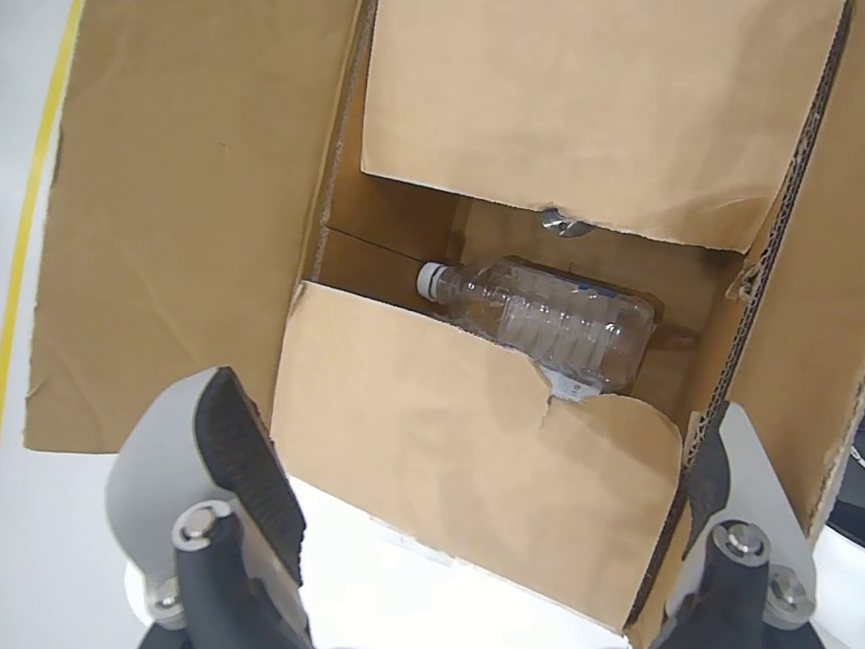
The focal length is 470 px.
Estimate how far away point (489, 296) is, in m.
0.383
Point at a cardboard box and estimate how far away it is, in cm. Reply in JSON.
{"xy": [297, 114], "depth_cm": 26.8}
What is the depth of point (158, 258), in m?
0.245
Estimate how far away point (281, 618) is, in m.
0.075
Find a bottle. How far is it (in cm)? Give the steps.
Pixel: (585, 334)
Opposite edges: (417, 289), (640, 360)
Apparent size = √((640 − 417)² + (360 − 289)²) = 234 px
Actual size ≈ 18.9 cm
Distance = focal length × actual size ÷ apparent size = 470 × 18.9 ÷ 234 = 38.0 cm
